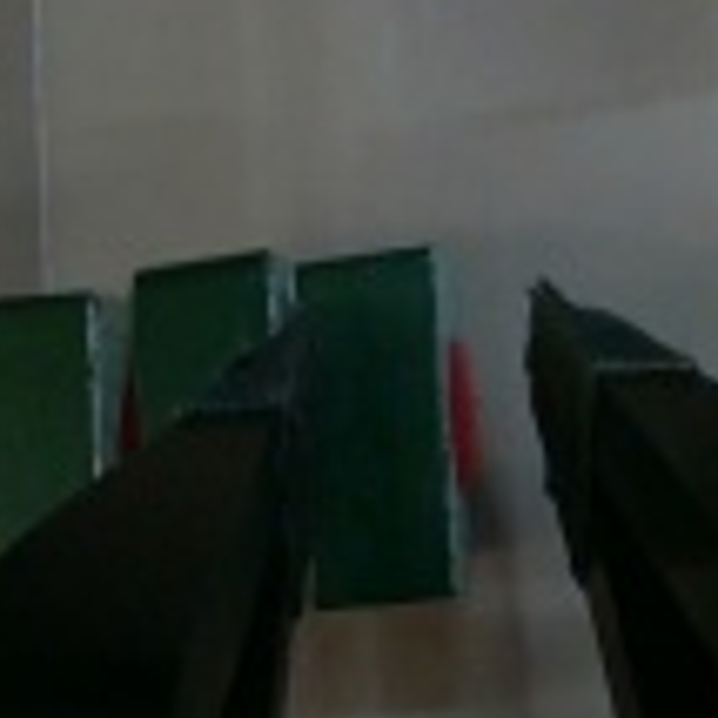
Next: depth of pixel [506, 452] minus depth of pixel [104, 694]. Round it.
about 4 inches

Report the depth value at pixel [164, 513]. Round it.
about 4 inches

Guess how far pixel [526, 97] is from the lens. Round it.
about 7 inches

What's the distance from my viewpoint to pixel [83, 150]? Round it.
about 7 inches

What depth would a depth sensor at the camera report for pixel [533, 701]? Round it.
about 7 inches

